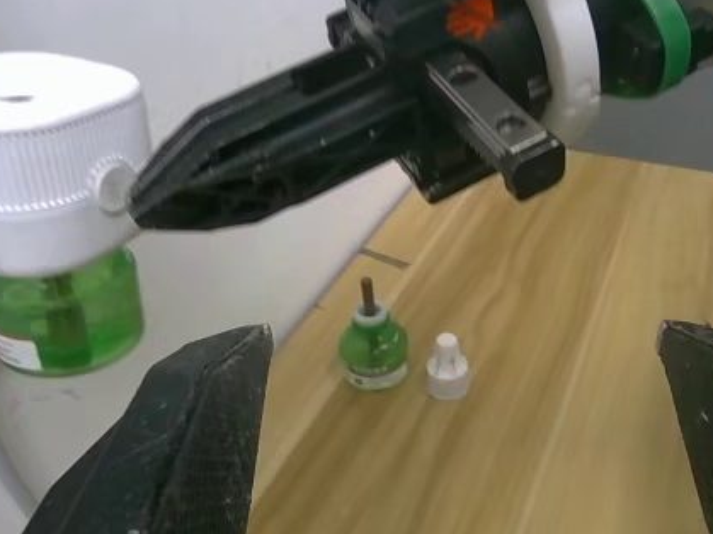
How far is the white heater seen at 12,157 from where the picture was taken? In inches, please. 6.3
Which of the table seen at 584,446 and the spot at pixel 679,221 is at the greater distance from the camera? spot at pixel 679,221
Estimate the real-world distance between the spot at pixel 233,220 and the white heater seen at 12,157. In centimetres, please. 5.1
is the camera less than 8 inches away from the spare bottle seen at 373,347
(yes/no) No.
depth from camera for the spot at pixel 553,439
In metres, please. 0.382
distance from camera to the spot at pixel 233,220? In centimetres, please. 17.1
